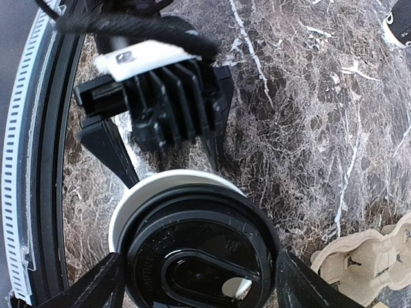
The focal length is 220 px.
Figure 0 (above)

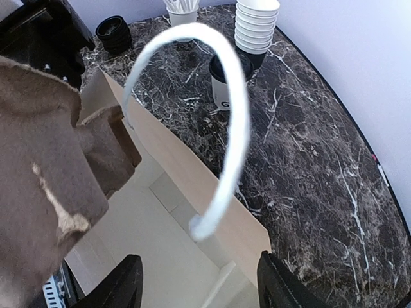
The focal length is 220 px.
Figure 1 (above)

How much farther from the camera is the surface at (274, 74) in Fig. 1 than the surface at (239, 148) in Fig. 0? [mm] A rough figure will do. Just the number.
323
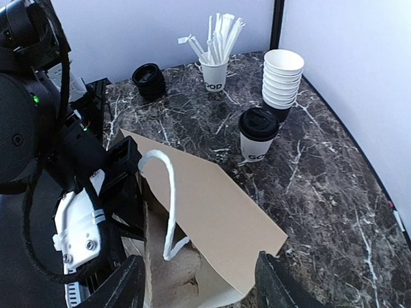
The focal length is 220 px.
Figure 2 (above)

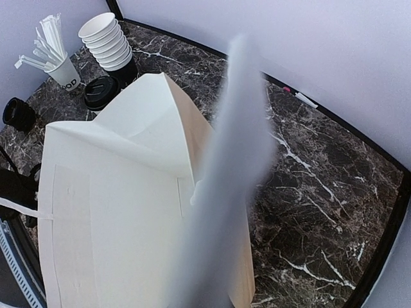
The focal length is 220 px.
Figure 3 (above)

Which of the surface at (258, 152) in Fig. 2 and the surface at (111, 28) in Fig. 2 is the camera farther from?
surface at (111, 28) in Fig. 2
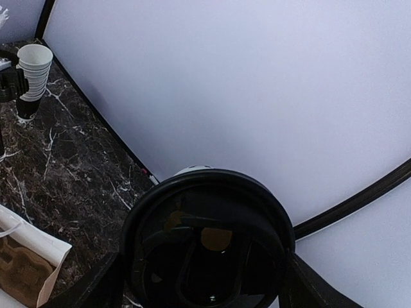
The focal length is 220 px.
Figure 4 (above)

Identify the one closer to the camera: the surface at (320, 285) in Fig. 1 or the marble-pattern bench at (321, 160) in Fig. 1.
surface at (320, 285) in Fig. 1
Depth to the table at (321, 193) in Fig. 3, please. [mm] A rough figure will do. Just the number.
388
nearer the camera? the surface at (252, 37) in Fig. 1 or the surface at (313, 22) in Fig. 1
surface at (252, 37) in Fig. 1
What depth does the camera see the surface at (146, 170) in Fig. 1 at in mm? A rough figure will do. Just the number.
426
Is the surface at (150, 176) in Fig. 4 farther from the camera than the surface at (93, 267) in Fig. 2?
Yep.
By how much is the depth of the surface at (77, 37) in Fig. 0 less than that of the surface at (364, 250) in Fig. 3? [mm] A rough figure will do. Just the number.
76
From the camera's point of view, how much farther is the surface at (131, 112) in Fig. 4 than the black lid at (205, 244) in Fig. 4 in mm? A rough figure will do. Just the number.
562
